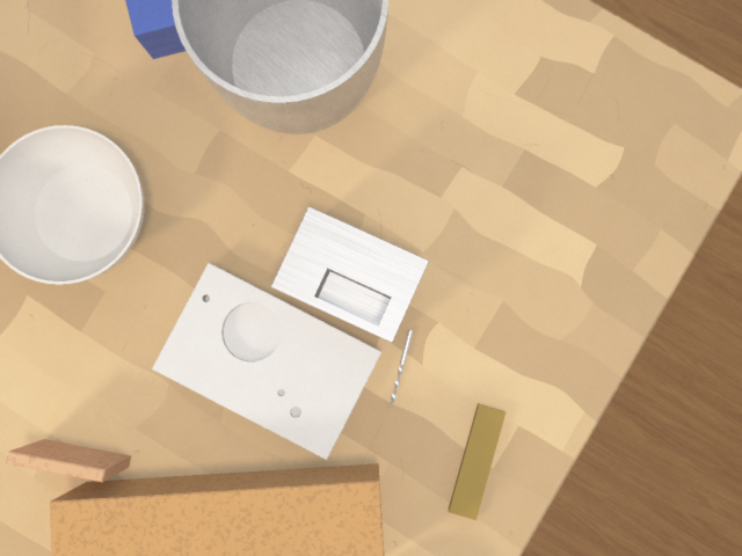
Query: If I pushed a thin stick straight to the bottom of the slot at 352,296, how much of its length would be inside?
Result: 1.1 inches
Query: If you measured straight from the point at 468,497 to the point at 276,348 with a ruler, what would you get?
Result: 6.0 inches
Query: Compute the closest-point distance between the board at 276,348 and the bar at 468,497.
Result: 2.7 inches
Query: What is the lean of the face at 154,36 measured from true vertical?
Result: 1 deg
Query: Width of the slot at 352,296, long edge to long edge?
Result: 0.7 inches
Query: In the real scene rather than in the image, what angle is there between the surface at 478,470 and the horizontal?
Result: 0 deg
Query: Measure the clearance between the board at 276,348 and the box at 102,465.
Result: 2.2 inches
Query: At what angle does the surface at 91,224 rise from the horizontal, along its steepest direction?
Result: 0 deg
